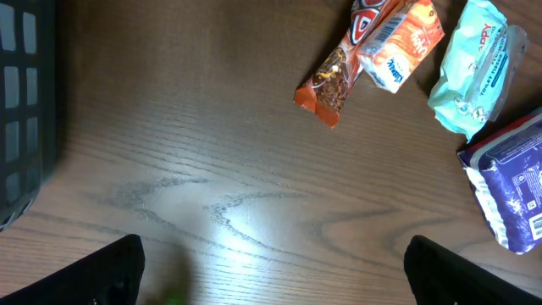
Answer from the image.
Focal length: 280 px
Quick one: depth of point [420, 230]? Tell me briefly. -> In this image, the depth of point [420, 230] is roughly 33.9 cm.
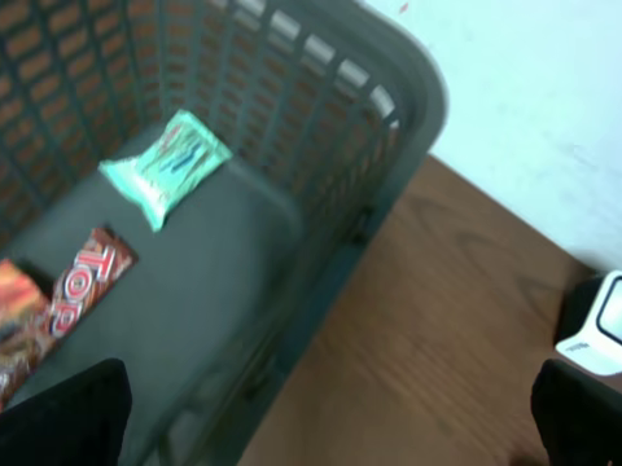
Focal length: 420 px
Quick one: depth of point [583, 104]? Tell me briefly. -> In this image, the depth of point [583, 104] is roughly 46.0 cm.
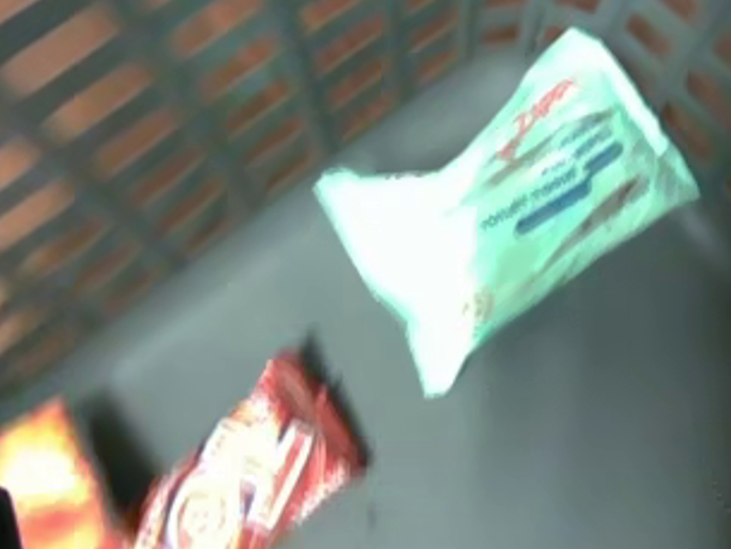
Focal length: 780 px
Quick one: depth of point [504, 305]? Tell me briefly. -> In this image, the depth of point [504, 305] is roughly 26.8 cm.
